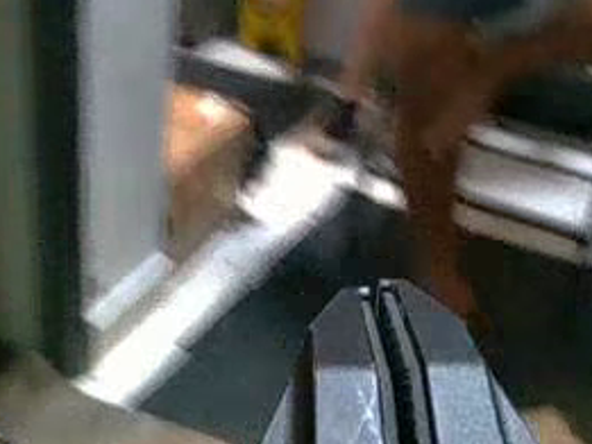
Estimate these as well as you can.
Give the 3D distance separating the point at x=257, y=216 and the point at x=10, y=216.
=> 2 ft
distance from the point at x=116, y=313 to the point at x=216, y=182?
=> 1 ft
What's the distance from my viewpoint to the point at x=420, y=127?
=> 4 ft
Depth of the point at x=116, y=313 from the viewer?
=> 4 ft
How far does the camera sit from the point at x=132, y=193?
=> 4 ft
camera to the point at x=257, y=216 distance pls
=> 5 ft
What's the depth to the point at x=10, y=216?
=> 4 ft
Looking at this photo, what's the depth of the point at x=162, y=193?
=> 4 ft
